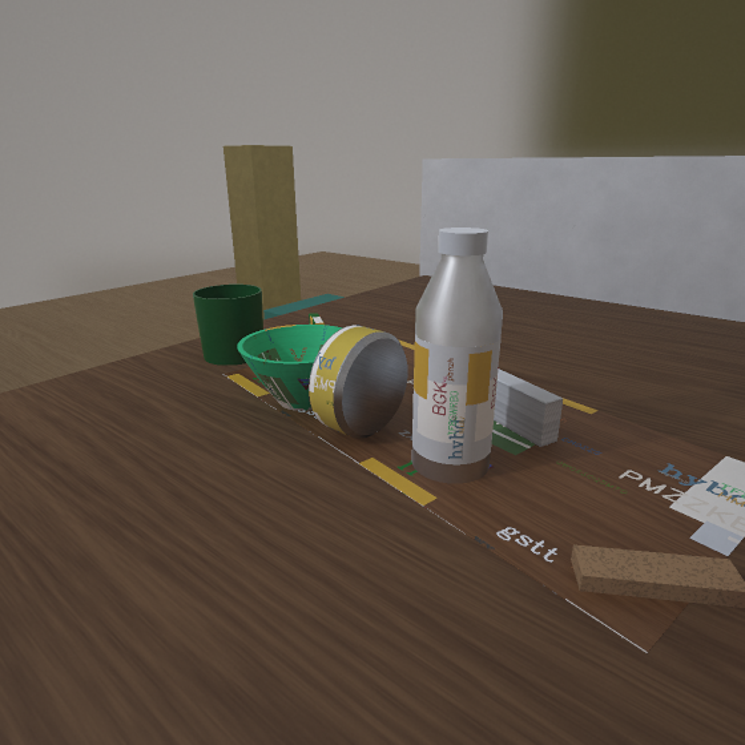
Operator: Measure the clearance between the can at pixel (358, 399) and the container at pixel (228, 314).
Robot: Around 0.178 m
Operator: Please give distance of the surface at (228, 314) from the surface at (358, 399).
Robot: Around 0.224 m
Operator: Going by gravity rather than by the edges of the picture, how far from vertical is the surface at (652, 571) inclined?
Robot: Around 90°
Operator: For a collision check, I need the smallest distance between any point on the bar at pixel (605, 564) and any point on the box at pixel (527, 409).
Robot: Around 0.123 m
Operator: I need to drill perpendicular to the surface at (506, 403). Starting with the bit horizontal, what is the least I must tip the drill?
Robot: Around 0°
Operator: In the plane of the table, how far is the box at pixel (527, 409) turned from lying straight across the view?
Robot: Around 61°
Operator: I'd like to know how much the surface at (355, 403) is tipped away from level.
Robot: Around 90°
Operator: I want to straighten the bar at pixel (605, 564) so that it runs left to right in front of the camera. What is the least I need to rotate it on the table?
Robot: Around 9°
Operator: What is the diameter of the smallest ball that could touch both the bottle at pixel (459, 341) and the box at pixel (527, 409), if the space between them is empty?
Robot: Around 0.044 m
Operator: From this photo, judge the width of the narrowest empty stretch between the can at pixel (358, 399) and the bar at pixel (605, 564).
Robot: Around 0.172 m
